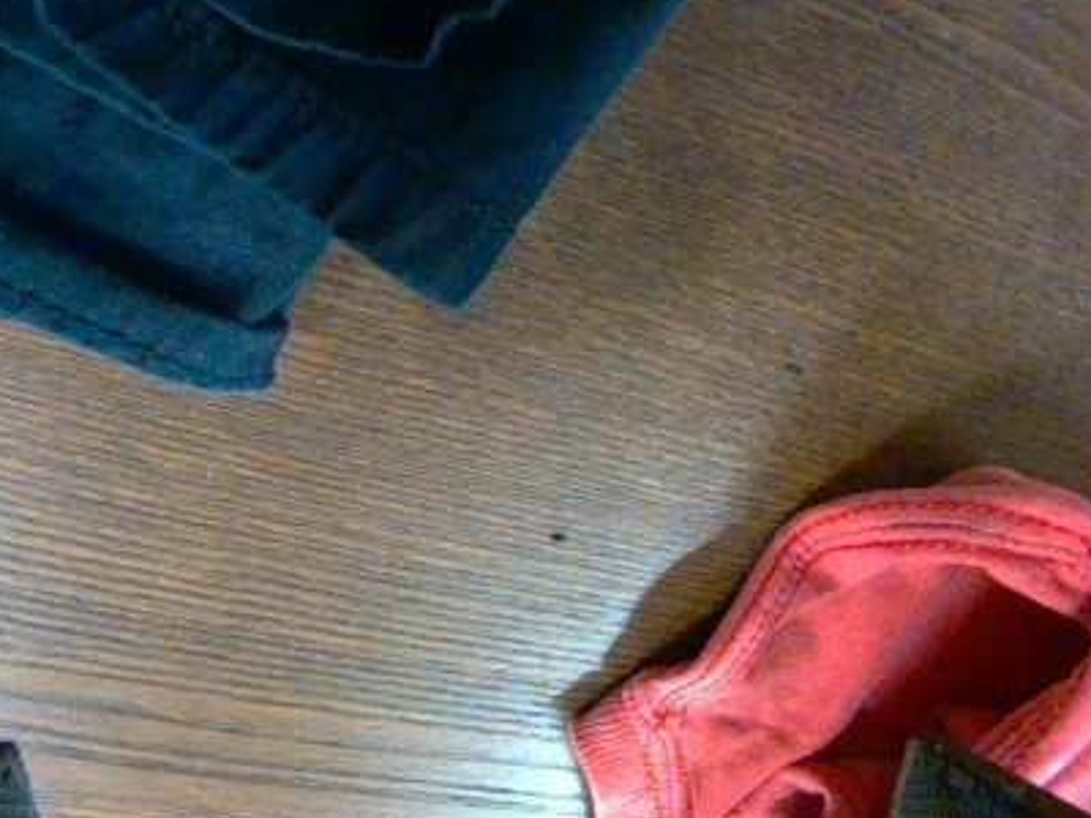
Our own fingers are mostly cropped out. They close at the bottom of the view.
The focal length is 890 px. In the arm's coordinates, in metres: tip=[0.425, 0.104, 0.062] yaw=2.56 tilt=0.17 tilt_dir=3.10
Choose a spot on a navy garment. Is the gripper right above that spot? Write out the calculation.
Navy garment: at (91, 154)
Spot straight below the gripper: (411, 519)
Offset right in the picture ≈ -0.038 m
Offset up in the picture ≈ 0.063 m
Picture right, in the arm's axes = (cos(yaw), sin(yaw)) = (cos(2.56), sin(2.56)) = (-0.836, 0.549)
Picture up, in the arm's axes = (-sin(yaw), cos(yaw)) = (-0.549, -0.836)
Move = offset right × picture right + offset up × picture up = -0.038 × (-0.836, 0.549) + 0.063 × (-0.549, -0.836) = (-0.003, -0.074) m
Target = tip + move = (0.425, 0.104) + (-0.003, -0.074) = (0.422, 0.030) m
Distance to move = √((-0.003)² + (-0.074)²) = 0.074 m
Lined up (within 0.02 m)? 0.074 ≥ 0.02, so no
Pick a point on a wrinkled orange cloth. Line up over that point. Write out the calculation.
Wrinkled orange cloth: at (950, 609)
Spot straight below the gripper: (411, 519)
Offset right in the picture ≈ 0.102 m
Offset up in the picture ≈ -0.018 m
Picture right, in the arm's axes = (cos(yaw), sin(yaw)) = (cos(2.56), sin(2.56)) = (-0.836, 0.549)
Picture up, in the arm's axes = (-sin(yaw), cos(yaw)) = (-0.549, -0.836)
Move = offset right × picture right + offset up × picture up = 0.102 × (-0.836, 0.549) + (-0.018) × (-0.549, -0.836) = (-0.075, 0.071) m
Target = tip + move = (0.425, 0.104) + (-0.075, 0.071) = (0.350, 0.175) m
Distance to move = √((-0.075)² + 0.071²) = 0.103 m
Already lined up (within 0.02 m)? 0.103 ≥ 0.02, so no
